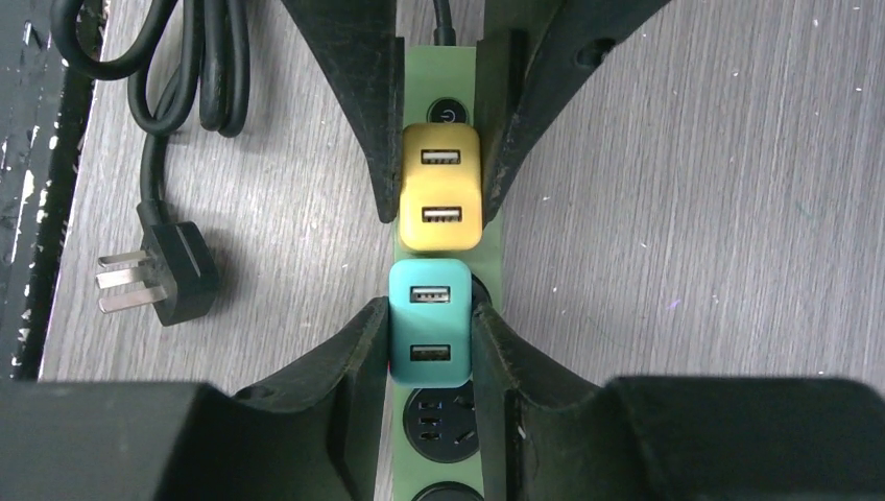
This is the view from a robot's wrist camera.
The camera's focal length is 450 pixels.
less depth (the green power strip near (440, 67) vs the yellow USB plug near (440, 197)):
The yellow USB plug
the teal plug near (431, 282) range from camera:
0.14 m
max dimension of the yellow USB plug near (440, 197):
0.04 m
